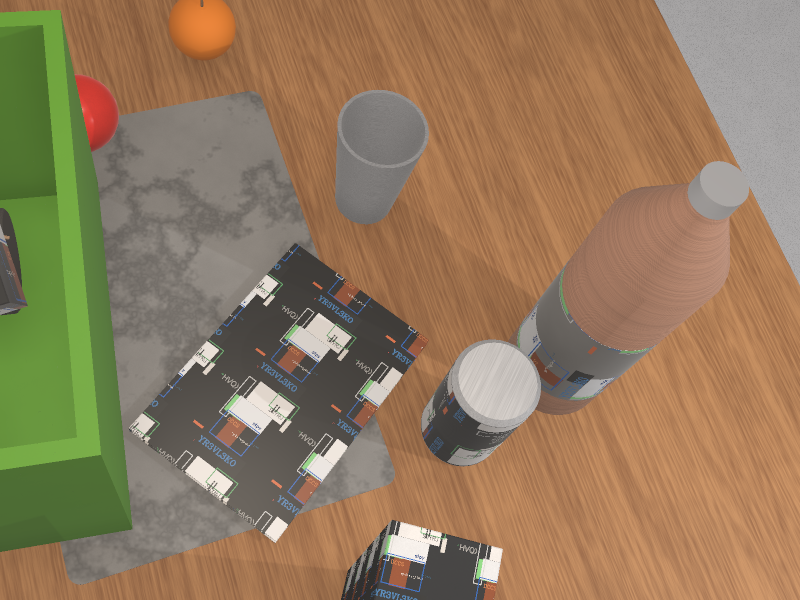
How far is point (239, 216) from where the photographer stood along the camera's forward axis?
2.733 feet

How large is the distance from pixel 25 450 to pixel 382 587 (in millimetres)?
207

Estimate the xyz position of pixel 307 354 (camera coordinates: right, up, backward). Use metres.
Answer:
(-0.076, -0.045, -0.783)

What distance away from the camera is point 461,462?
0.763m

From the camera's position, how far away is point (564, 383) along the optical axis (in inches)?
29.35

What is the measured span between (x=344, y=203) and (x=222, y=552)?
0.307 meters

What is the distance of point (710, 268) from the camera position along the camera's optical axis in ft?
1.930

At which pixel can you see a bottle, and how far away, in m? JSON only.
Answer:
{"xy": [631, 284], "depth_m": 0.600}

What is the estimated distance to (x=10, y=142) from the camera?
0.726 metres

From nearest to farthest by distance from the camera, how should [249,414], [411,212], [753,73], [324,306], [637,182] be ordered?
[249,414], [324,306], [411,212], [637,182], [753,73]

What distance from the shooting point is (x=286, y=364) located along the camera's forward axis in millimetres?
776

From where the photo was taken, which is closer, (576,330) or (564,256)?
(576,330)

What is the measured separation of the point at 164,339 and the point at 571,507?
358 mm

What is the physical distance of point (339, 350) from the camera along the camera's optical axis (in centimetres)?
78.9

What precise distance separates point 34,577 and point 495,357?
36.8 centimetres

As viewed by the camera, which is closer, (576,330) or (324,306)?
(576,330)

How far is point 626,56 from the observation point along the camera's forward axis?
984 millimetres

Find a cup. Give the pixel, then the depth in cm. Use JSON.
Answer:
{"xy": [377, 140], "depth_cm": 82.5}

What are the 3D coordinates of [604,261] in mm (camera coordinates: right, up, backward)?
(131, 25, -611)
